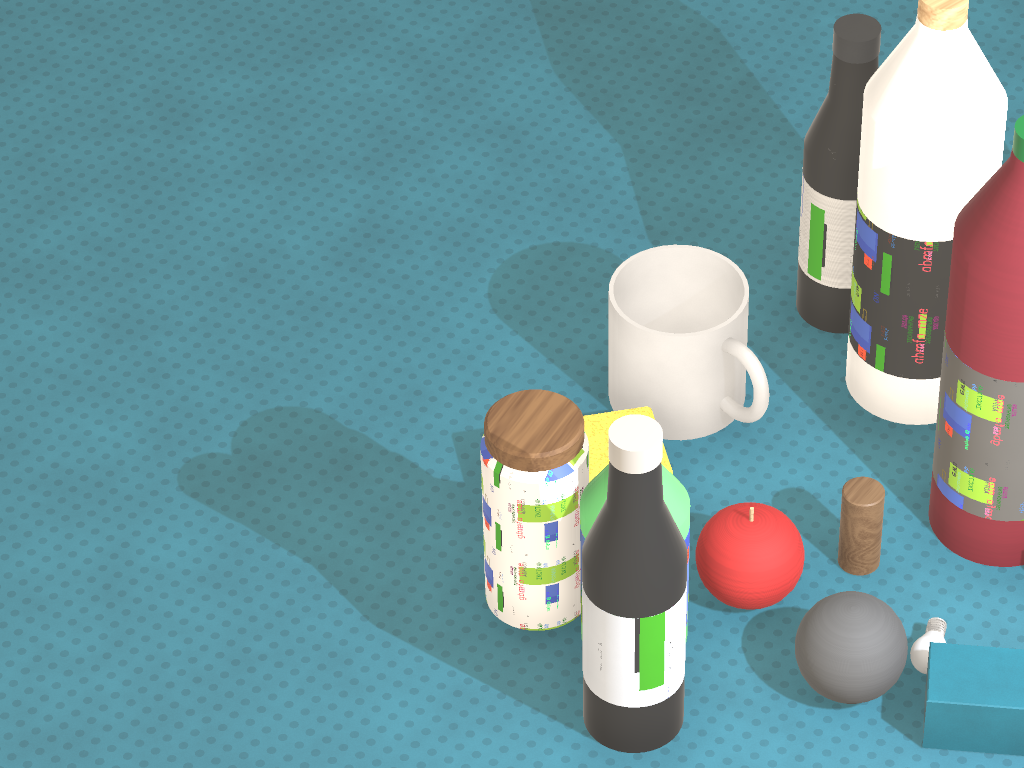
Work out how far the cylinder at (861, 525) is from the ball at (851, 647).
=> 0.12m
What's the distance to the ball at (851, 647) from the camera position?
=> 1.97m
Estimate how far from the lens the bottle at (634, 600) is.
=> 1.91m
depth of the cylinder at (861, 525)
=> 2.07m
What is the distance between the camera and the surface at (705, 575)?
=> 2.06m
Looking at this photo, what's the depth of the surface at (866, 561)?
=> 2.09m
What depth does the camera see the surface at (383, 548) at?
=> 2.12m
